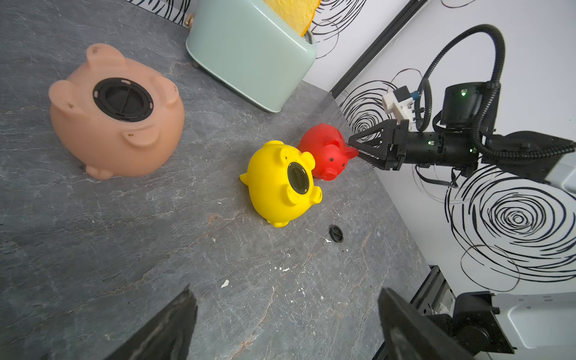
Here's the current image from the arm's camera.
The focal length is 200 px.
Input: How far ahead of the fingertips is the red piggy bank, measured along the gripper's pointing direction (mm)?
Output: 337 millimetres
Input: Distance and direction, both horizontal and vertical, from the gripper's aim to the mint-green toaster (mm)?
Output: left by 78 millimetres / up by 133 millimetres
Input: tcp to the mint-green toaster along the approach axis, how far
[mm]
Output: 369 millimetres
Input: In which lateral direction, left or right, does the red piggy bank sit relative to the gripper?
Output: right
